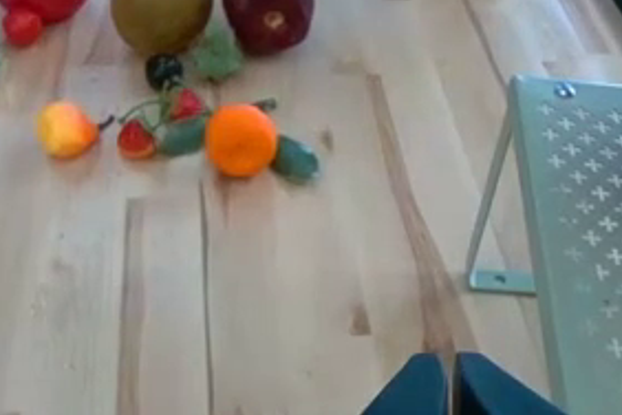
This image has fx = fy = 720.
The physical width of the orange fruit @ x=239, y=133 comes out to 4.2 centimeters.
